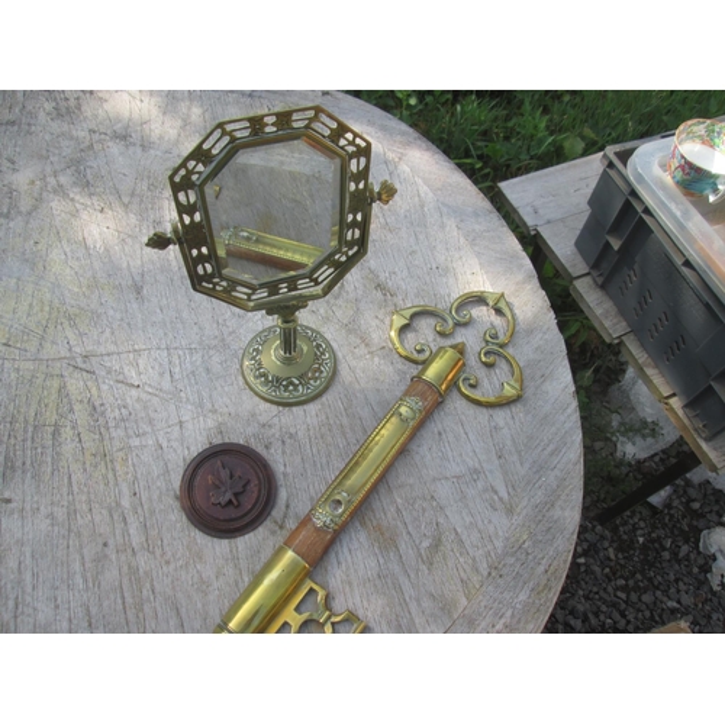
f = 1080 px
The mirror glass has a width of fifteen centimetres.
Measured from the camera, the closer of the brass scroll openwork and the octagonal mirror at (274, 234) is the octagonal mirror.
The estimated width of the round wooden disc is nine centimetres.
